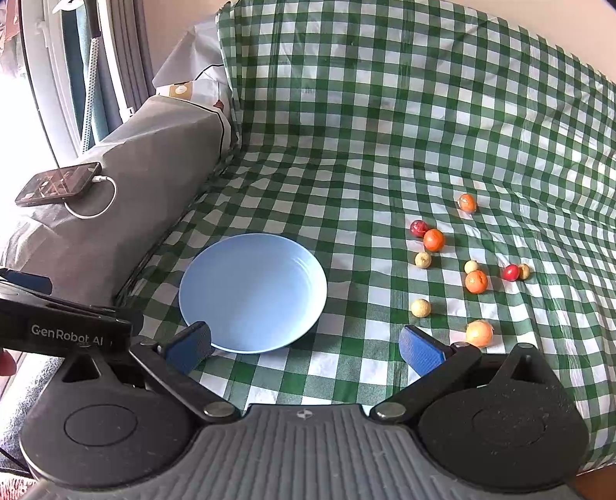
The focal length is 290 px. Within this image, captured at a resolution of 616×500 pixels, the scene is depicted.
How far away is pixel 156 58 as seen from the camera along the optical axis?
0.774 meters

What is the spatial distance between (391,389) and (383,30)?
2.206ft

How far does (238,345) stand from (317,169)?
1.378 feet

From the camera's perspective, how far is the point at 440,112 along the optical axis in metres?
0.558

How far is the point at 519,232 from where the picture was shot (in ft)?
1.582

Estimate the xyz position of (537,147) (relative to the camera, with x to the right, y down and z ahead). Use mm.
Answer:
(566, -258, 515)

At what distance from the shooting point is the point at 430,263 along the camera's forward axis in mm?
439

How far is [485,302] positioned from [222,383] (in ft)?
1.276

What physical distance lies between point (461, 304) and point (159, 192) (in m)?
0.494

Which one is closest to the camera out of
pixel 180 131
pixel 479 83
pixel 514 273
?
pixel 514 273

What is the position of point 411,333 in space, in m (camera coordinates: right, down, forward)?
(0.046, 0.037, 0.119)

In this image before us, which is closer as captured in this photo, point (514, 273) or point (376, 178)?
point (514, 273)

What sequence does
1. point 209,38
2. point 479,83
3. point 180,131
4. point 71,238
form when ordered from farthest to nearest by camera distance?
point 209,38, point 479,83, point 180,131, point 71,238

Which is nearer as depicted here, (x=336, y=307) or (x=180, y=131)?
(x=336, y=307)

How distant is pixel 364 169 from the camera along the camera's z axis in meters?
0.616

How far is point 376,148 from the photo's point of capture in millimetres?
637

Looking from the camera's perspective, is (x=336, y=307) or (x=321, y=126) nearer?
(x=336, y=307)

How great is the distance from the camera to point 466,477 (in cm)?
3.2

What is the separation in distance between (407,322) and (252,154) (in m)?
0.507

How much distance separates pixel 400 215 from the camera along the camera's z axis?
0.510 m

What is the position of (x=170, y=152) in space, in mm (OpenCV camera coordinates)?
(-231, -166, 431)

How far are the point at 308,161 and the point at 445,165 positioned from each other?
32.5cm

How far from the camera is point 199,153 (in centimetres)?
50.4
